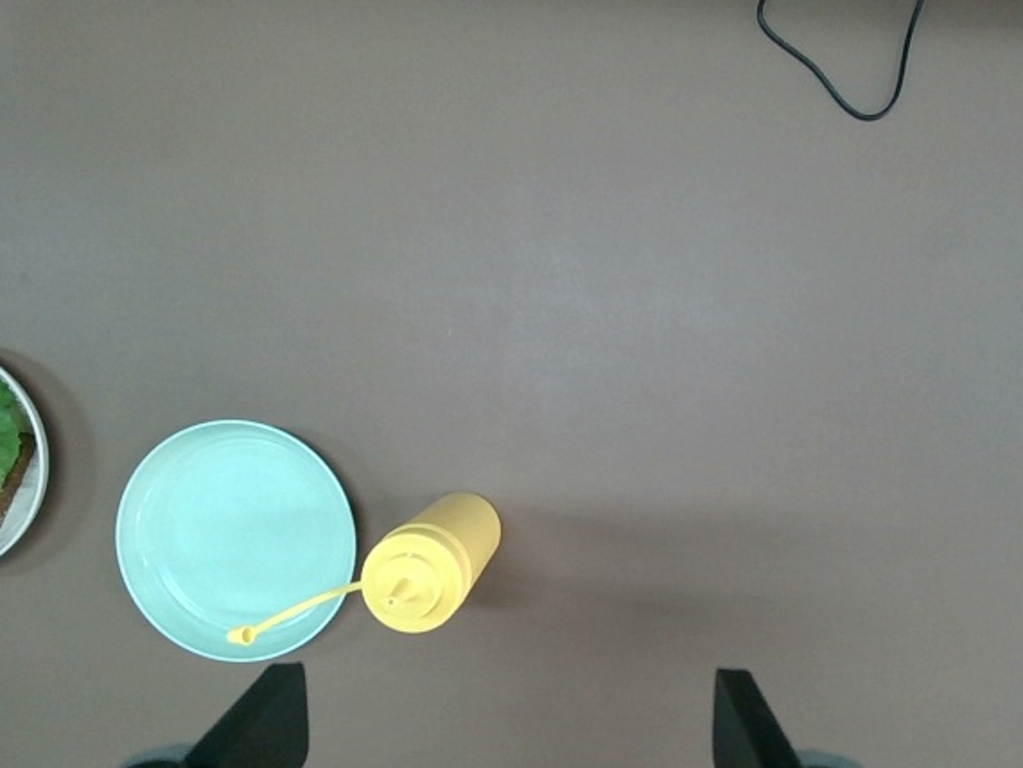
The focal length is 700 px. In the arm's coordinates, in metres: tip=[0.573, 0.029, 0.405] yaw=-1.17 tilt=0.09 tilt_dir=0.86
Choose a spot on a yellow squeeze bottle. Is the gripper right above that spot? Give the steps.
Yellow squeeze bottle: at (420, 573)
Going straight down, the gripper lands at: (566, 490)
Gap right in the image ≈ -0.080 m
Gap up in the image ≈ -0.027 m
Image right, in the arm's axes = (cos(yaw), sin(yaw)) = (cos(-1.17), sin(-1.17)) = (0.390, -0.921)
Image up, in the arm's axes = (-sin(yaw), cos(yaw)) = (0.921, 0.390)
Move = gap right × image right + gap up × image up = -0.080 × (0.390, -0.921) + (-0.027) × (0.921, 0.390) = (-0.056, 0.063) m
Target = tip + move = (0.573, 0.029) + (-0.056, 0.063) = (0.517, 0.092) m
Length of the move = √((-0.056)² + 0.063²) = 0.084 m
Lined up (within 0.02 m)? 0.084 ≥ 0.02, so no
